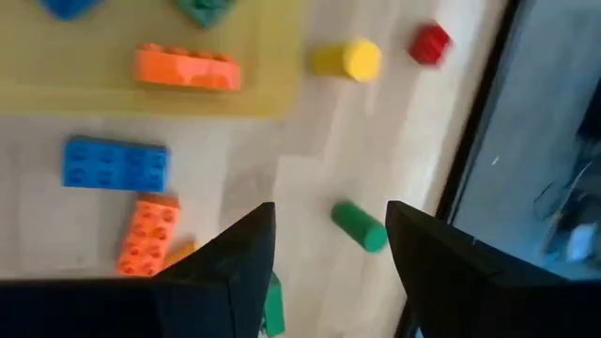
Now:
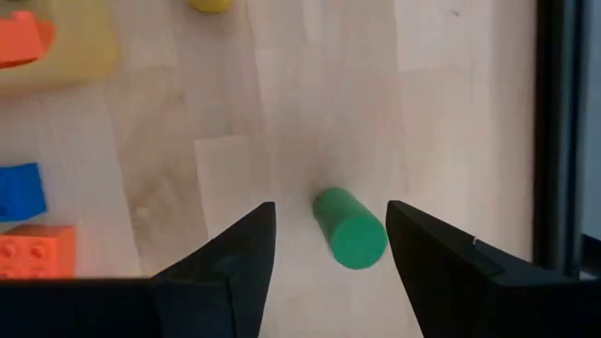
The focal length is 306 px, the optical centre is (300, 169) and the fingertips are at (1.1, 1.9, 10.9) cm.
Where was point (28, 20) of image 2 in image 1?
[237, 69]
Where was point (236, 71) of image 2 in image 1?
[320, 118]
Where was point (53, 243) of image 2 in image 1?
[178, 212]
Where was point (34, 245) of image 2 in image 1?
[165, 212]
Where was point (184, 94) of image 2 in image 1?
[284, 124]
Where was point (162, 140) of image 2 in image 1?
[261, 151]
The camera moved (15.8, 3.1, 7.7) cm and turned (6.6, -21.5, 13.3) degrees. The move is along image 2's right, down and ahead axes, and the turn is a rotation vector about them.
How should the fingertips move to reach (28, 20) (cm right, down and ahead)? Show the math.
Same point in image 1: (237, 69)
Lens distortion: small
Corrected for the turn = (237, 69) rotated by (-6.6, 21.5, -13.3) degrees = (336, 111)
Parallax in x = 336 - 28 = 308 px
Pixels from centre = 336 - 300 = 36 px
Depth = (focal length * move right - pixels from centre * move ahead) / parallax = (306 * 15.8 - 36 * 7.7) / 308 = (4834.8 - 277.2) / 308 = 4557.6 / 308 = 14.8 cm
Right of the camera: about -13.3 cm
Down from the camera: about -7.3 cm
Offset = (right, down, depth) - fingertips = (-13.3, -7.3, 14.8) - (1.1, 1.9, 10.9) = (-14.4, -9.2, 3.9) cm
Between the fingers? no
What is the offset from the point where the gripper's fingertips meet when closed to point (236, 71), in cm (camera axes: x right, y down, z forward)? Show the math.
Same point in image 1: (320, 118)
Lens distortion: small
Corrected for the turn = (320, 118) rotated by (-6.6, 21.5, -13.3) degrees = (432, 133)
Parallax in x = 432 - 236 = 196 px
Pixels from centre = 432 - 300 = 132 px
Depth = (focal length * move right - pixels from centre * move ahead) / parallax = (306 * 15.8 - 132 * 7.7) / 196 = (4834.8 - 1016.4) / 196 = 3818.4 / 196 = 19.5 cm
Right of the camera = (x - centre x) * depth / focal length = (236 - 300) * 19.5 / 306 = -4.1 cm
Down from the camera = (y - centre y) * depth / focal length = (71 - 169) * 19.5 / 306 = -6.2 cm
Offset = (right, down, depth) - fingertips = (-4.1, -6.2, 19.5) - (1.1, 1.9, 10.9) = (-5.2, -8.1, 8.6) cm
Between the fingers? no
